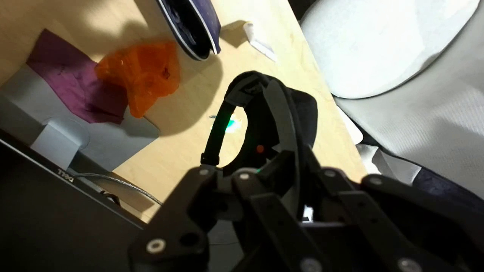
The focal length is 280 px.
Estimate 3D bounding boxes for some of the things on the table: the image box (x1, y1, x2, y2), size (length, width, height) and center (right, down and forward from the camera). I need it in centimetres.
1. crumpled white paper: [243, 22, 277, 62]; [6.5, 1.6, 12.4]; [3.1, -15.5, 43.9] cm
2. orange plastic bag: [95, 42, 180, 118]; [14.1, 9.5, 5.4]; [-17.3, -10.1, 48.3] cm

